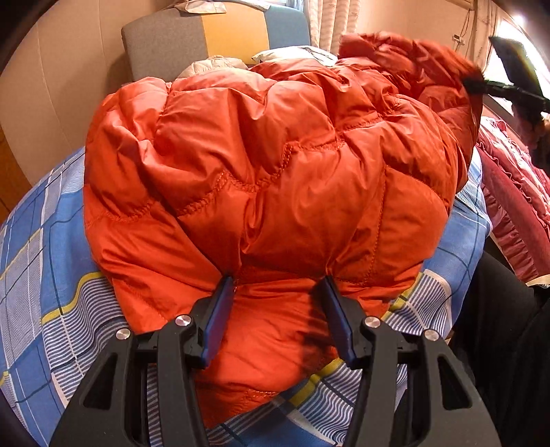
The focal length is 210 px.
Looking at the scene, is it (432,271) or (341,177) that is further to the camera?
(432,271)

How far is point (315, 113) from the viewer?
9.9 centimetres

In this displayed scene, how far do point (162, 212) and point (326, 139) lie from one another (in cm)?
9.6

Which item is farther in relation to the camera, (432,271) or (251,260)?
(432,271)

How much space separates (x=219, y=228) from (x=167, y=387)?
0.072m

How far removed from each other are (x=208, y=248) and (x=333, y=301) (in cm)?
6.7

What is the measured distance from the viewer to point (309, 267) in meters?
0.106

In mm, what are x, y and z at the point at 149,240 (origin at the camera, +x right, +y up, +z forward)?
(-69, -6, 104)

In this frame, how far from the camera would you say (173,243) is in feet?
0.347

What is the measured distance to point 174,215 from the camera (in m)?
0.106

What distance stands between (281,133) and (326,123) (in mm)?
26

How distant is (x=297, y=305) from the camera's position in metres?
0.108

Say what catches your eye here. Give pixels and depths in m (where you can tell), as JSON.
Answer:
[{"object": "blue plaid bed sheet", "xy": [45, 275]}, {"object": "beige garment", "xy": [213, 65], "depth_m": 0.671}, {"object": "white pillow", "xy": [292, 55], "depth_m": 0.714}, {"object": "dark red ruffled quilt", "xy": [516, 206]}]

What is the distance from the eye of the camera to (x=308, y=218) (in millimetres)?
95

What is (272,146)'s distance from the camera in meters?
0.097

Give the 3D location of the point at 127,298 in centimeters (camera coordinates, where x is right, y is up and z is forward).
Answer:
(-8.7, -4.1, 9.9)

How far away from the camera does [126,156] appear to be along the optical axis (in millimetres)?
100
